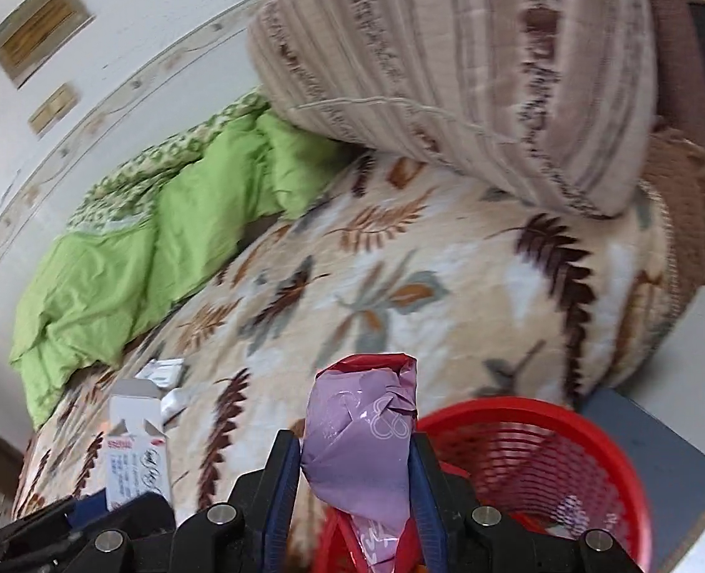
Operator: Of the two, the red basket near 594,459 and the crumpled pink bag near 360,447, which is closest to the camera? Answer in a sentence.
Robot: It's the crumpled pink bag.
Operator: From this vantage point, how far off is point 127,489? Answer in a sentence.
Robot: Its depth is about 16.3 cm.
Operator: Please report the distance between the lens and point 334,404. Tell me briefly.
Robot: Approximately 11.8 cm.
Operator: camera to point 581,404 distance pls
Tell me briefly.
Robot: Roughly 33.4 cm from the viewpoint.
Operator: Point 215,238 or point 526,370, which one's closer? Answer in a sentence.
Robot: It's point 526,370.
